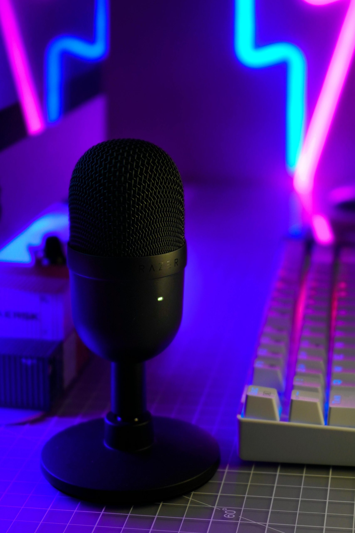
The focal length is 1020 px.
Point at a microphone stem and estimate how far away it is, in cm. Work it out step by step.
Position in the image: (128, 390)
Edge pixels: (127, 363), (129, 421)
Apparent span = sqrt((129 - 127)^2 + (421 - 363)^2) = 58 px
Actual span: about 3.0 cm
Distance = focal length * actual span / apparent span = 1020 * 3.0 / 58 = 52.8 cm
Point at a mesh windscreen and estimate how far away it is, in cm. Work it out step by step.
Position in the image: (125, 201)
Edge pixels: (107, 141), (142, 256)
Apparent span = sqrt((142 - 107)^2 + (256 - 141)^2) = 120 px
Actual span: about 5.6 cm
Distance = focal length * actual span / apparent span = 1020 * 5.6 / 120 = 47.6 cm
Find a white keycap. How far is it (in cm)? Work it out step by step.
Position in the image: (262, 403)
Edge pixels: (246, 393), (279, 414)
Apparent span = sqrt((279 - 246)^2 + (414 - 393)^2) = 39 px
Actual span: about 2.0 cm
Distance = focal length * actual span / apparent span = 1020 * 2.0 / 39 = 52.3 cm
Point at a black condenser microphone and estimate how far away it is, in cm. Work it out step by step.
Position in the image: (129, 325)
Edge pixels: (126, 139), (129, 501)
Apparent span = sqrt((129 - 126)^2 + (501 - 139)^2) = 362 px
Actual span: about 17.3 cm
Distance = focal length * actual span / apparent span = 1020 * 17.3 / 362 = 48.7 cm
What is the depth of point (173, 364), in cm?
63.8
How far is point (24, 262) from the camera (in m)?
0.622
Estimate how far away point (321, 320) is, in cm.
66.3
